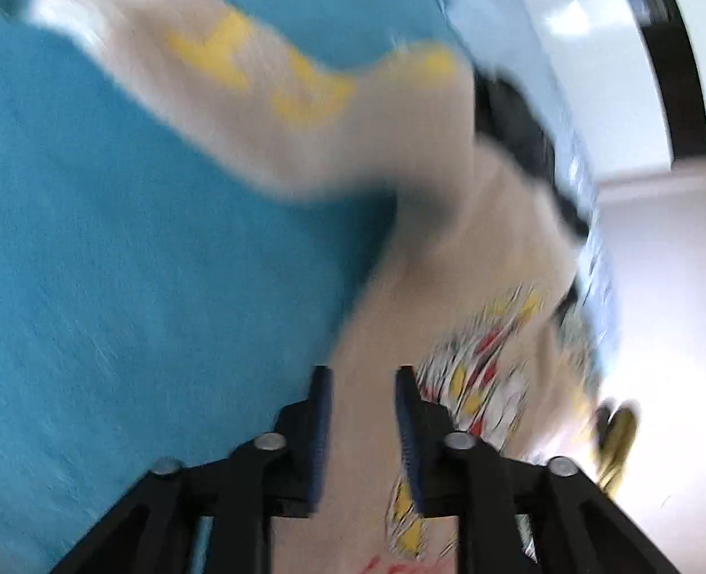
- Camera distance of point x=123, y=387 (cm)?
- 12.8 centimetres
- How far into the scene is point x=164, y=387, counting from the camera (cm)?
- 14.1 centimetres
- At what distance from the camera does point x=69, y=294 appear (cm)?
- 11.6 centimetres
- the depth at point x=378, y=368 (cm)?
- 17.7 centimetres
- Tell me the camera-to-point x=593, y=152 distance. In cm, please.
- 135.1 centimetres
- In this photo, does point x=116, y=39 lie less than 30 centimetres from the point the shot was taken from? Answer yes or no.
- yes
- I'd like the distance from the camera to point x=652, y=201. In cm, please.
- 224.0 centimetres
